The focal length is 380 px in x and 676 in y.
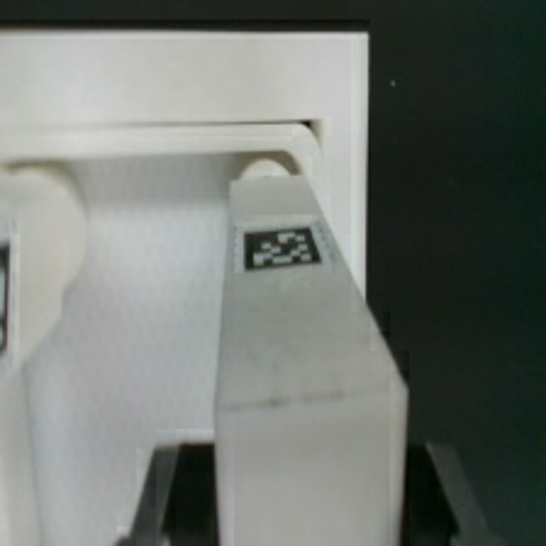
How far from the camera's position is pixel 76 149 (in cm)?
16.2

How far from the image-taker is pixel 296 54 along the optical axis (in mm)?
167

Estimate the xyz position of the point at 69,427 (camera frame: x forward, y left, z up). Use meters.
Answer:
(0.200, 0.108, -0.046)

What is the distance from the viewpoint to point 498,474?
235 mm

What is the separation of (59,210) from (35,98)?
27 millimetres

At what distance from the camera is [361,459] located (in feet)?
0.232

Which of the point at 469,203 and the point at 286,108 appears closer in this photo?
the point at 286,108

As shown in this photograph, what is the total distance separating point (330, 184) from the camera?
6.89 inches

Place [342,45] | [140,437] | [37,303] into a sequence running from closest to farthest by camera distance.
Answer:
[37,303] → [342,45] → [140,437]

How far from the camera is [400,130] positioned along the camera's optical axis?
206 millimetres

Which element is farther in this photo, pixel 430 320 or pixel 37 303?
pixel 430 320

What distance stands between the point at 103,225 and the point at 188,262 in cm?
4.2

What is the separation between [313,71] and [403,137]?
65 millimetres

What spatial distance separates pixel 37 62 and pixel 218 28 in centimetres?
7.9

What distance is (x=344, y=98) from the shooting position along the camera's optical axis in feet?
0.563

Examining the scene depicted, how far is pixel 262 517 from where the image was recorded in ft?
0.233

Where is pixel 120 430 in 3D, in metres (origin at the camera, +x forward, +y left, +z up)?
(0.204, 0.082, -0.048)

